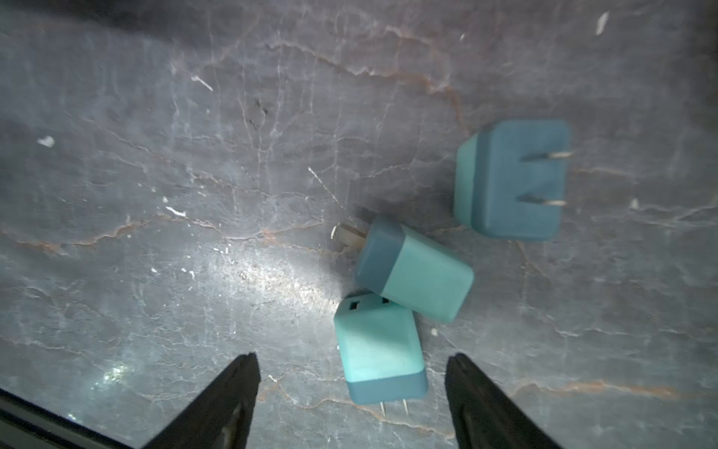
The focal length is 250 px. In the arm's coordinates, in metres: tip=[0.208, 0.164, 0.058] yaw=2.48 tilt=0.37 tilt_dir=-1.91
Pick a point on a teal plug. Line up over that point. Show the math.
Teal plug: pixel (375, 326)
Where the gripper would land: (361, 325)
Gap right in the picture ≈ 0.008 m
Gap up in the picture ≈ 0.000 m
Picture right, in the arm's axes = (cos(yaw), sin(yaw)) = (cos(2.48), sin(2.48)) = (-0.789, 0.614)
Picture up, in the arm's axes = (-sin(yaw), cos(yaw)) = (-0.614, -0.789)
Move = gap right × picture right + gap up × picture up = 0.008 × (-0.789, 0.614) + 0.000 × (-0.614, -0.789) = (-0.006, 0.005) m
New position = tip + move = (0.208, 0.164) + (-0.006, 0.005) = (0.202, 0.169) m
Distance to move = √((-0.006)² + 0.005²) = 0.008 m
Already lined up (within 0.02 m)? 0.008 < 0.02, so yes
